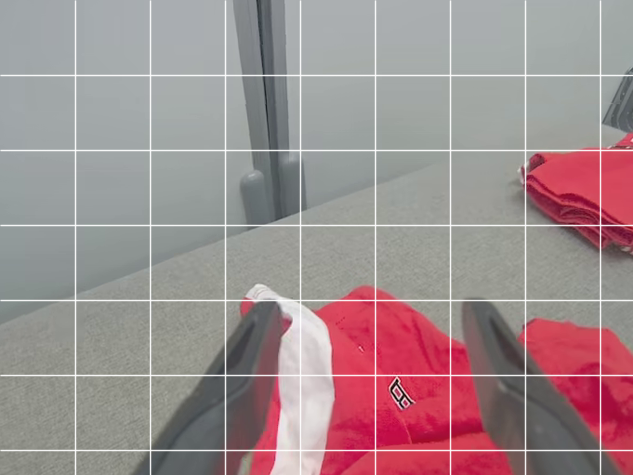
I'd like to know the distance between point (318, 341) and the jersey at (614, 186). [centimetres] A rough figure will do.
35

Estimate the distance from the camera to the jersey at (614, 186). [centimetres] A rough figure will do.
42

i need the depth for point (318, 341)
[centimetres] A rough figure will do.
26

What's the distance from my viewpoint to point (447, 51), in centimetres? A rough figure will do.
78

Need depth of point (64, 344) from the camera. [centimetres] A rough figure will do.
34

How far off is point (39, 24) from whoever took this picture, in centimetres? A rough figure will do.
48

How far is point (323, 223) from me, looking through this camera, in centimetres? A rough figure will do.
44

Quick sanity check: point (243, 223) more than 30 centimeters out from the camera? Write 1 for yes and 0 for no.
1

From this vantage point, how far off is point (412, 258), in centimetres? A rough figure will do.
38

